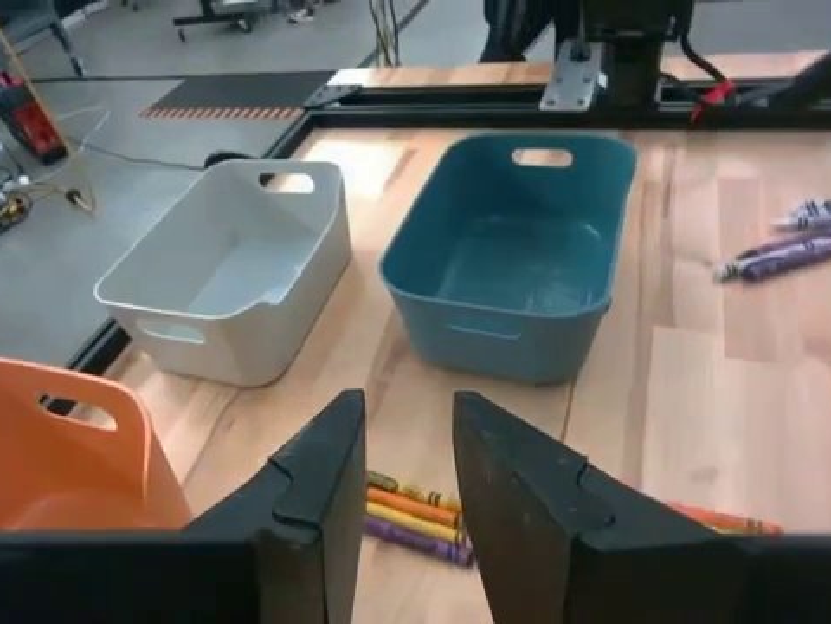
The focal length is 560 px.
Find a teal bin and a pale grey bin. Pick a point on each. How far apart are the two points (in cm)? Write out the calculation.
Teal bin: at (499, 260), depth ≈ 46.3 cm
Pale grey bin: at (213, 293), depth ≈ 50.6 cm
Gap in the image plane ≈ 24.8 cm
Depth gap = 50.6 − 46.3 = 4.3 cm
Total distance = √(gap in the image plane² + depth gap²) = √(24.8² + 4.3²) = 25.2 cm
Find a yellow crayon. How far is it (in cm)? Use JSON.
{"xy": [383, 512], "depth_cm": 32.4}
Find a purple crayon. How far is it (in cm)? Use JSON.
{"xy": [818, 250], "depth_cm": 40.3}
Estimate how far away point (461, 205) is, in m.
0.481
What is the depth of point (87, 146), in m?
3.041
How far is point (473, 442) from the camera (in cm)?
9.0
